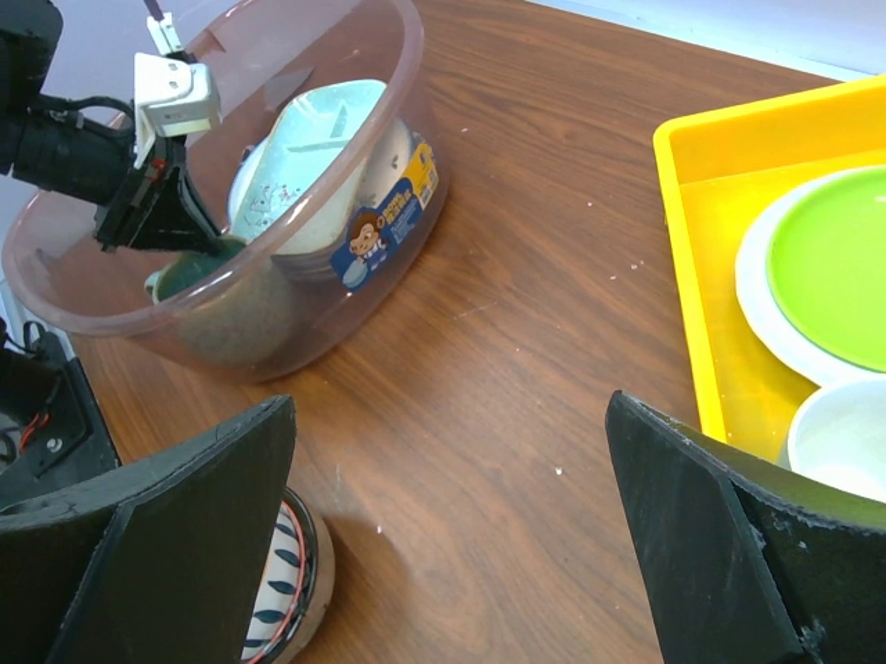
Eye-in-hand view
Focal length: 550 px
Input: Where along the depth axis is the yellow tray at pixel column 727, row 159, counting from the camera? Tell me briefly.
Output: 43.6cm from the camera.
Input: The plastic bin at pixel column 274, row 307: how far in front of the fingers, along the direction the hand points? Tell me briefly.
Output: Approximately 21.0cm.
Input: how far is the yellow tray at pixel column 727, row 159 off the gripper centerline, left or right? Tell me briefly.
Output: I'd say 22.1cm right.
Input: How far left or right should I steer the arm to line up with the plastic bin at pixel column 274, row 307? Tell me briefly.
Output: Best guess: 13.9cm left.
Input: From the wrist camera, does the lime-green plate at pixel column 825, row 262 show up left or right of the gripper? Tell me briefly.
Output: I'd say right.
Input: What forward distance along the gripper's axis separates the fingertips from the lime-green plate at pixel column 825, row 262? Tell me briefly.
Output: 18.4cm from the fingertips.
